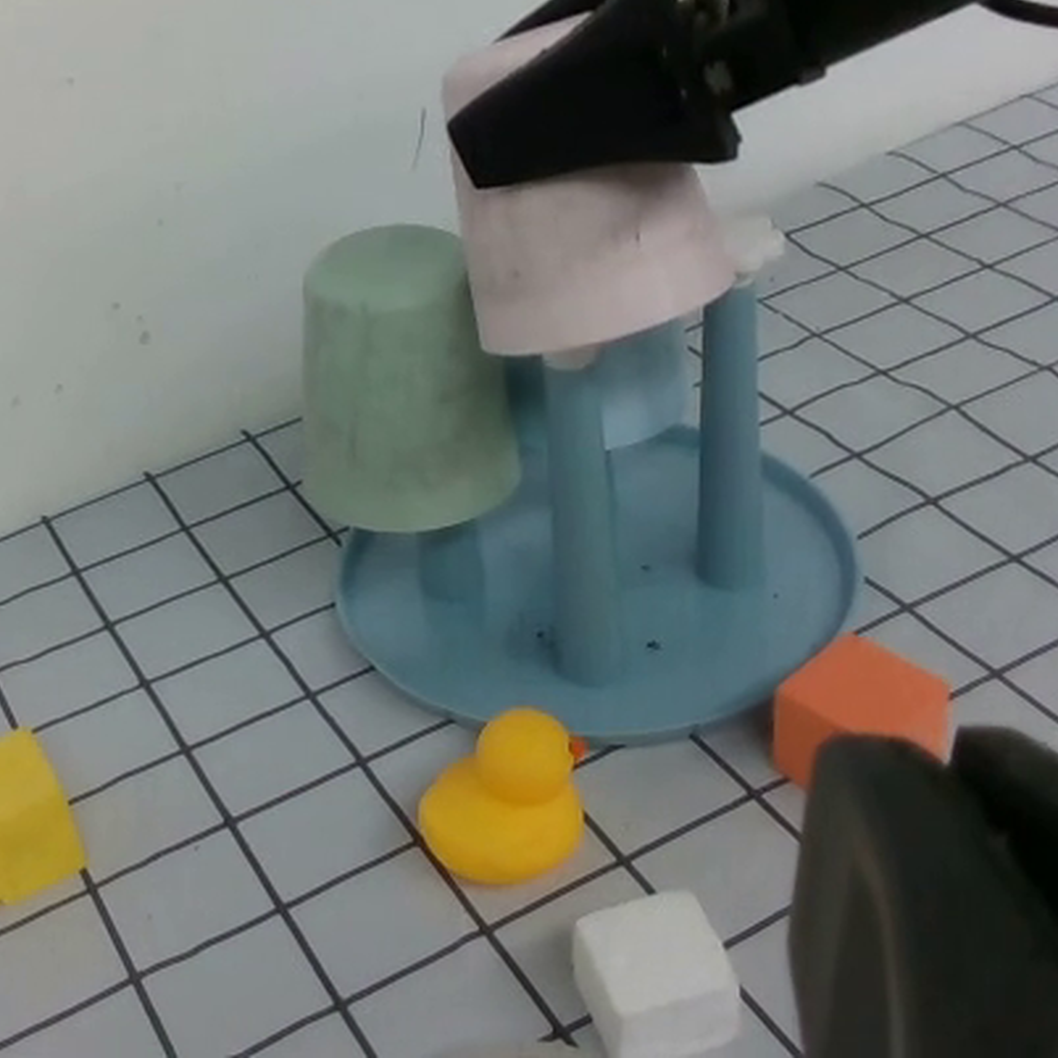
[request] So how far away from us is the white cube at column 654, row 967 in this picture? A rough figure will do.
[reply] It's roughly 17 inches from the lens.
[request] Determine the physical width of the yellow duck at column 501, row 819. A rough figure will do.
[reply] Maybe 2 inches.
[request] How far does the yellow duck at column 501, row 819 sit from the white cube at column 654, row 967? A rough figure will do.
[reply] Around 3 inches.
[request] Distance of the yellow duck at column 501, row 819 from the lens? A rough figure will do.
[reply] 19 inches, roughly.
